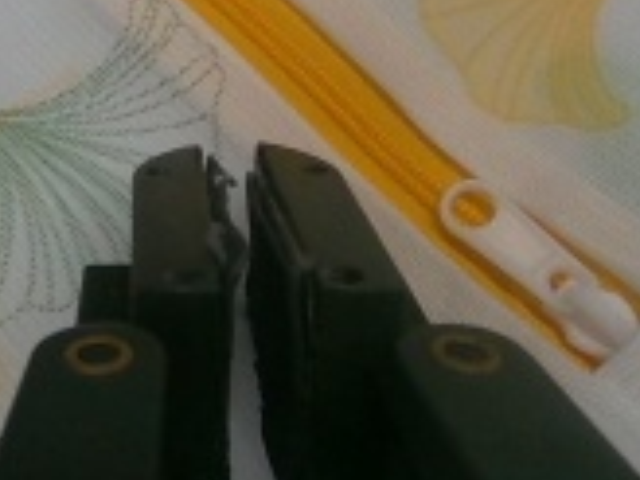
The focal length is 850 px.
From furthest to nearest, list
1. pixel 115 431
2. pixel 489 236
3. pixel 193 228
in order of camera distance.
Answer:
1. pixel 489 236
2. pixel 193 228
3. pixel 115 431

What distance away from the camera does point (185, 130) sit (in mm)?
117

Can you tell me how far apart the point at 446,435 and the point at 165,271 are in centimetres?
2.8

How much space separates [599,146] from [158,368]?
0.251ft

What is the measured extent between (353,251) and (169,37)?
5.9cm

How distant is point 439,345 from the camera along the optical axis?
72 millimetres

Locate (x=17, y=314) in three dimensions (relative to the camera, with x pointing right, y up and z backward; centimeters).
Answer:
(-3.9, -1.0, -10.7)

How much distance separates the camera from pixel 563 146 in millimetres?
120

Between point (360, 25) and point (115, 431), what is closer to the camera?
point (115, 431)

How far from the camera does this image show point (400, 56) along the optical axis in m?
0.123

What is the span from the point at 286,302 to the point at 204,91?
5.3 cm

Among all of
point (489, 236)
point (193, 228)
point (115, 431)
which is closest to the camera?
point (115, 431)

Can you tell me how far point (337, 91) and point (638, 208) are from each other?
41mm

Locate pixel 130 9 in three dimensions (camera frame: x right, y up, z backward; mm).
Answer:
(-28, 35, -123)

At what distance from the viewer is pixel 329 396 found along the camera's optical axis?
7.3 centimetres

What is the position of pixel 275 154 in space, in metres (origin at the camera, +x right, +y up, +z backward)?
(-0.005, 0.009, -0.092)

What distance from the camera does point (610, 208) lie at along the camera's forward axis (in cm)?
11.7

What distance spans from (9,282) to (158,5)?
47 mm

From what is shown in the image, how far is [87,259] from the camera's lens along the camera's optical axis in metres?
0.110

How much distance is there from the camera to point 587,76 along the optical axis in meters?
0.124

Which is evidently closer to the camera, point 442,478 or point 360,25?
point 442,478

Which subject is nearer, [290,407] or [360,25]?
[290,407]

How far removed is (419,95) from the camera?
0.397ft
